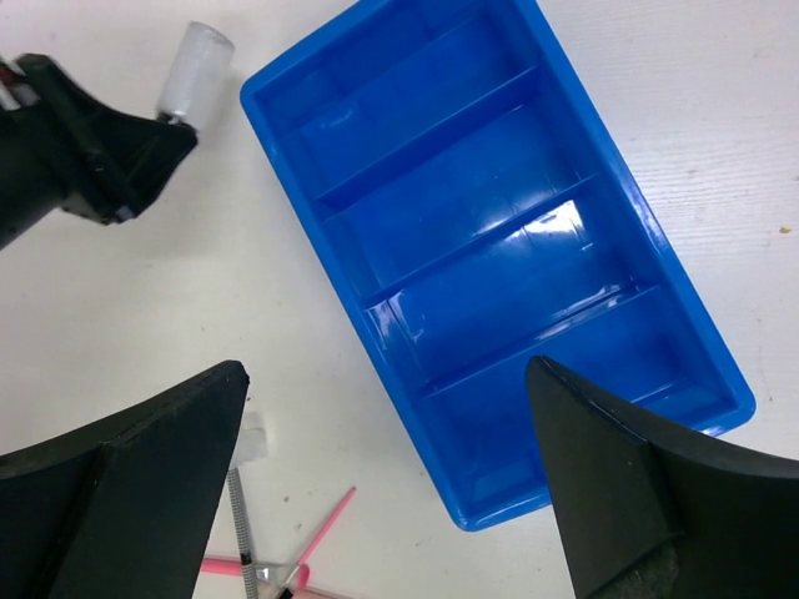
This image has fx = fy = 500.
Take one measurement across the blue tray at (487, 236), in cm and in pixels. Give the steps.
Real size ≈ 19.3 cm
Opposite edges: (349, 315), (628, 172)
Apparent size = √((628 − 349)² + (315 − 172)²) = 314 px
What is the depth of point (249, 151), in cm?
43.2
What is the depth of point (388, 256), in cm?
40.6
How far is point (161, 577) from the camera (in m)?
0.097
